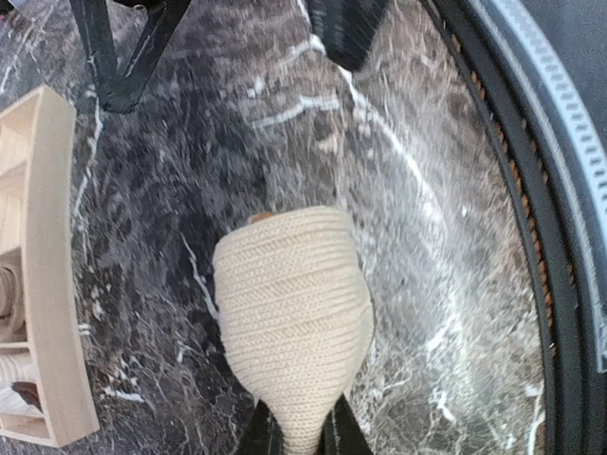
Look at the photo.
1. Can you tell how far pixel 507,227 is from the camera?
20.0 cm
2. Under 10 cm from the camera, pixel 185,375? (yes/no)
no
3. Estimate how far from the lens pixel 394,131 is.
22.5 cm
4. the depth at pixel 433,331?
19.4 cm
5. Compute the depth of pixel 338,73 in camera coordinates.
24.0 cm
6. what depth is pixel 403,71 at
23.5 cm
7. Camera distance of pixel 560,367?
17.3 cm
